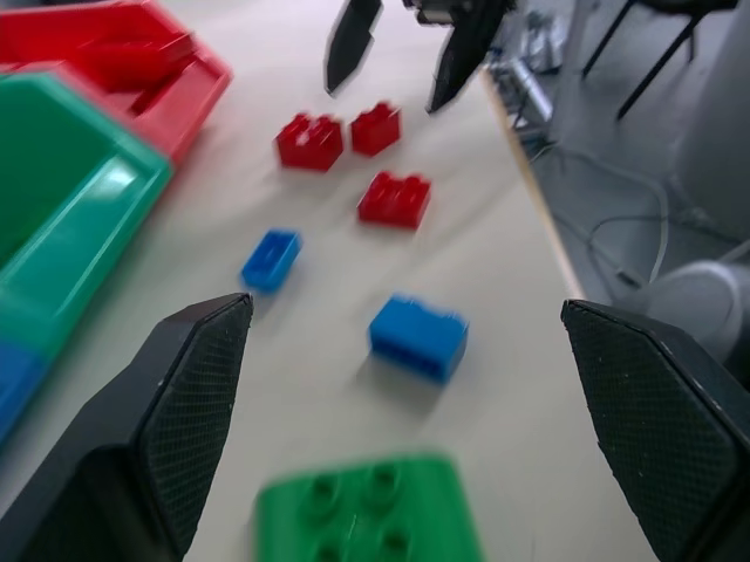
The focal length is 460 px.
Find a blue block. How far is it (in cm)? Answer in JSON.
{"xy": [417, 336], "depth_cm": 16.6}
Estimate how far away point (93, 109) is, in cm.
22.1
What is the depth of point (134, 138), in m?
0.230
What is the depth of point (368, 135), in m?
0.273
